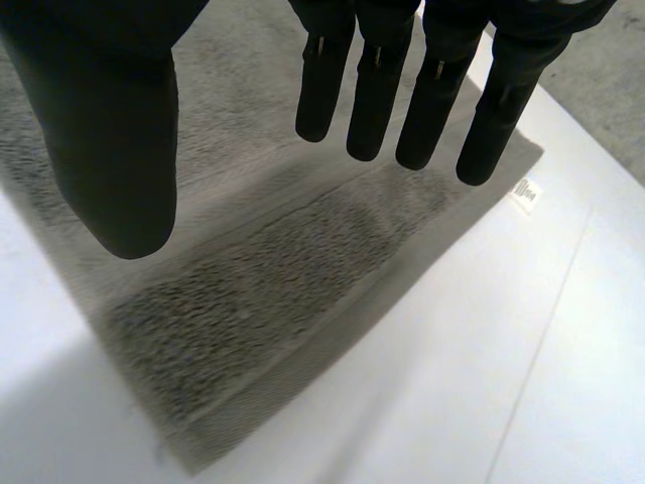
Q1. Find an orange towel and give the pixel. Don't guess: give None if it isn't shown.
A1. None

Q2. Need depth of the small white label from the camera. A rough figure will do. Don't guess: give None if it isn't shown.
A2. Roughly 13 inches

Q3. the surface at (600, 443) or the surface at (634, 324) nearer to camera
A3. The surface at (600, 443)

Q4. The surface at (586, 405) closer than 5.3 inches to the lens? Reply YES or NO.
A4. NO

